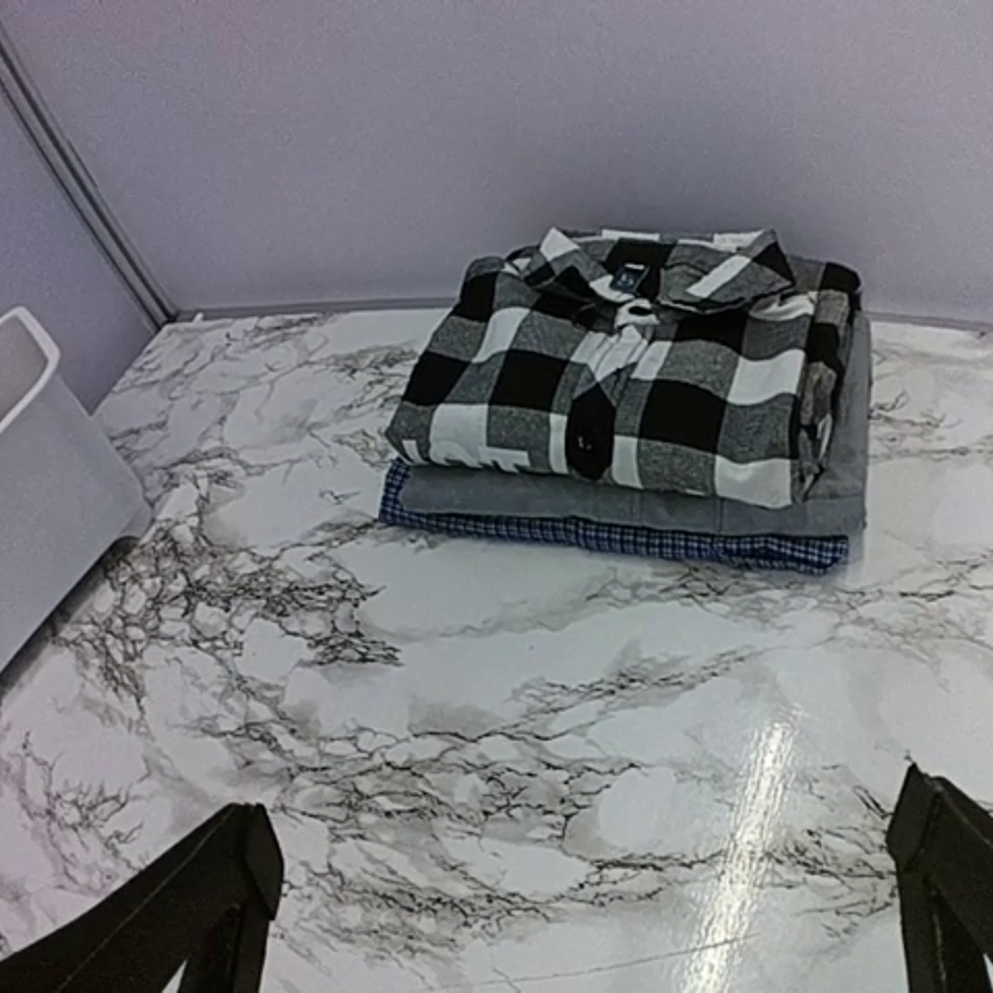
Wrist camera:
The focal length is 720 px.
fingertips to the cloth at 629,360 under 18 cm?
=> no
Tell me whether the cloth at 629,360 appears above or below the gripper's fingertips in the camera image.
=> above
